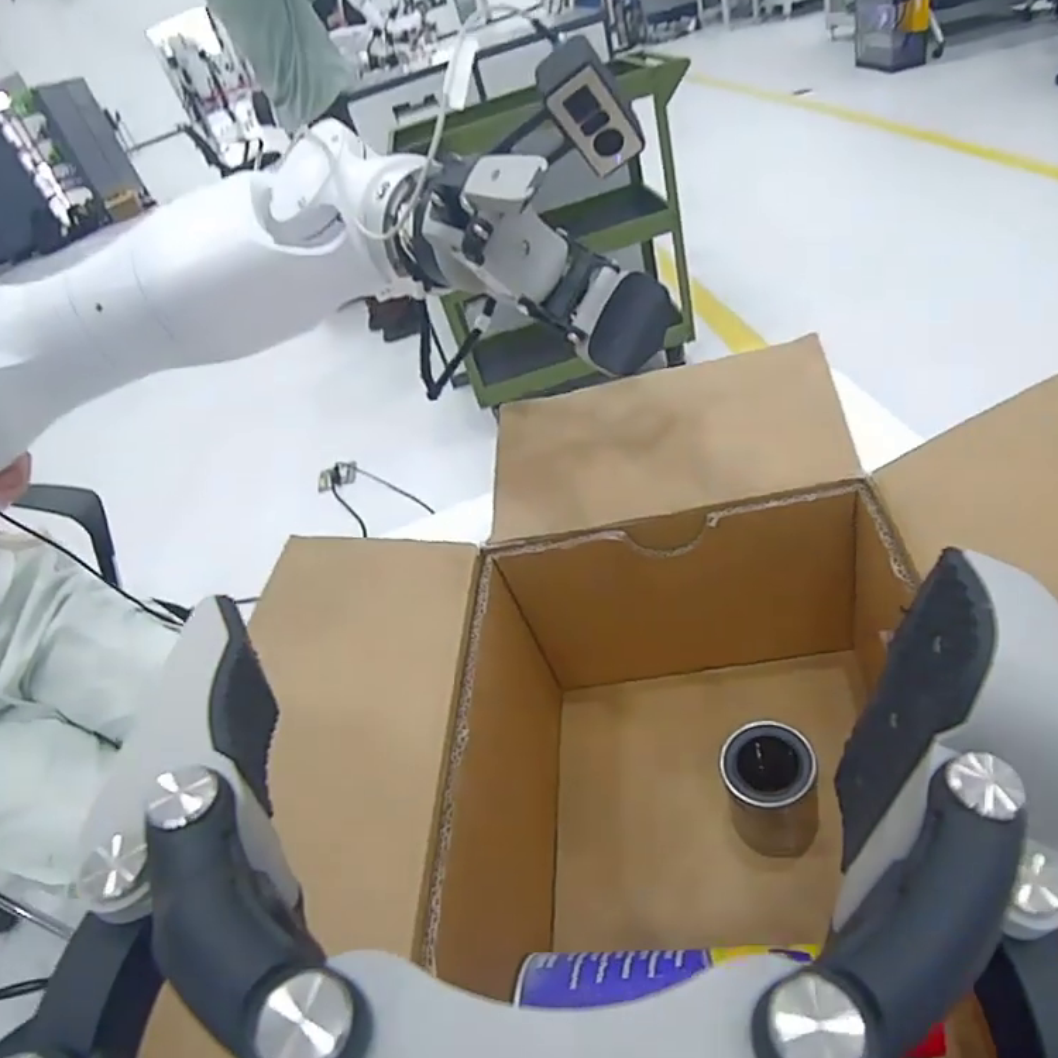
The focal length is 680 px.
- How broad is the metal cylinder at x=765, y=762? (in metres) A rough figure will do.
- ~0.05 m
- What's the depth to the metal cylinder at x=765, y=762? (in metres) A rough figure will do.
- ~0.38 m
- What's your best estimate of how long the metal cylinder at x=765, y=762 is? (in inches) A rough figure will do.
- ~3 in
